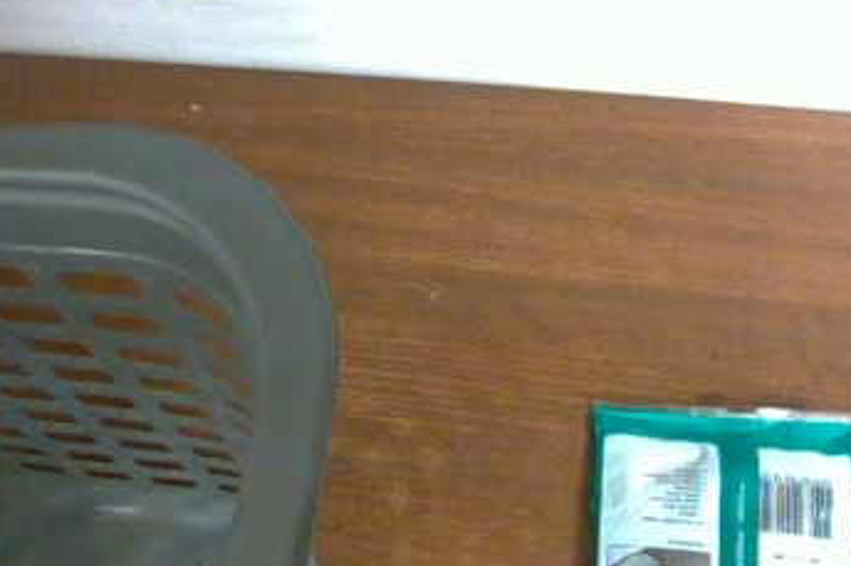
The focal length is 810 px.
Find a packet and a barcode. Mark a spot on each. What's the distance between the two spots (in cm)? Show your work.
Packet: at (733, 488), depth ≈ 42.3 cm
Barcode: at (797, 498), depth ≈ 41.7 cm
Gap across the image ≈ 3.2 cm
Depth gap = 42.3 − 41.7 = 0.6 cm
Distance = √(gap across the image² + depth gap²) = √(3.2² + 0.6²) = 3.3 cm
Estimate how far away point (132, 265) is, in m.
0.22
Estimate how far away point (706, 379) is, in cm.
46.9
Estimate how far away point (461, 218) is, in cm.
52.1
